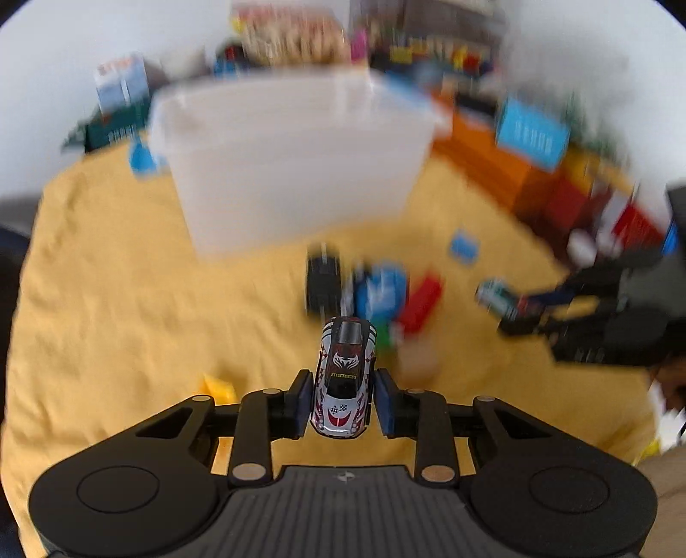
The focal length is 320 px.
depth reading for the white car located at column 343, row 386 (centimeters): 13.1
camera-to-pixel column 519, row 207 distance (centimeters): 41.6
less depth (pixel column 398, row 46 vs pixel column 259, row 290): pixel column 259, row 290
